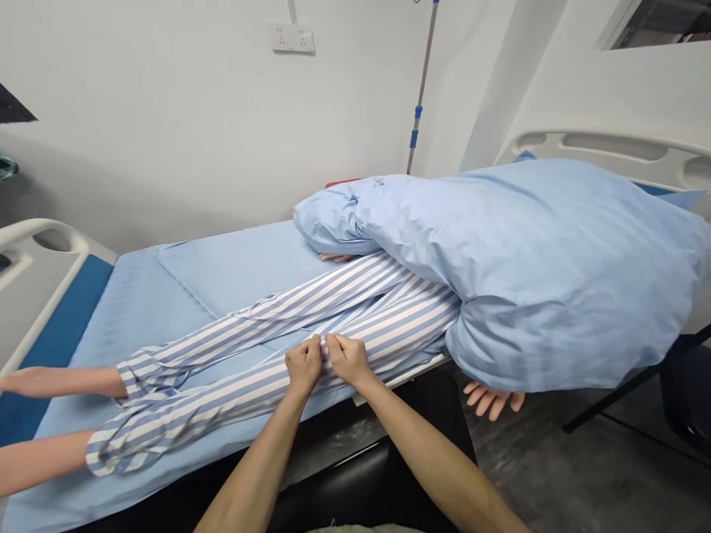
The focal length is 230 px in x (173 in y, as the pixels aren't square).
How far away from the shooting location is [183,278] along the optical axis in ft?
2.570

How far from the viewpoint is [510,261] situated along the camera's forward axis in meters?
0.360

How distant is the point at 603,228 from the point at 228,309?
2.899ft

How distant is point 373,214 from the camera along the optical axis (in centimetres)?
55.5

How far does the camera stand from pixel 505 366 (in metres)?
0.389

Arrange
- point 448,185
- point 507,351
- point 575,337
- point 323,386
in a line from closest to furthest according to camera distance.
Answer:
point 575,337
point 507,351
point 323,386
point 448,185

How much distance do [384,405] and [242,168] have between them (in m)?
1.320

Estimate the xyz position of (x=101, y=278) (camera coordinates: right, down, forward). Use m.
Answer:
(-0.844, 0.053, 0.808)

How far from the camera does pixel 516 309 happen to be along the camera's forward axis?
13.64 inches

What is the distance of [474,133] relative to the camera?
117.8cm

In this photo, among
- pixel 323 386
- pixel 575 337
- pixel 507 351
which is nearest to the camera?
pixel 575 337

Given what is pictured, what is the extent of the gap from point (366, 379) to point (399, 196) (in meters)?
0.488

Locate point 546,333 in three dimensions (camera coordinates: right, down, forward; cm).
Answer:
(29.1, 13.4, 33.6)

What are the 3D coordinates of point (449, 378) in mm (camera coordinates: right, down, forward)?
(261, 407, 623)

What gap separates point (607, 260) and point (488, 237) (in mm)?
178

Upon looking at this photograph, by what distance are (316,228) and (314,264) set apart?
202 mm

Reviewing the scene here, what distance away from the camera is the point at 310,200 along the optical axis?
0.736 m

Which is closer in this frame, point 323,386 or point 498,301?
point 498,301

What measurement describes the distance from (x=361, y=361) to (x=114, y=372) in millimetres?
496

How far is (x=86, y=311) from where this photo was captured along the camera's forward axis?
27.09 inches

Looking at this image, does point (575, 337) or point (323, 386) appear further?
point (323, 386)

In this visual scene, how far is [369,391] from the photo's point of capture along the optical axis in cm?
34.9
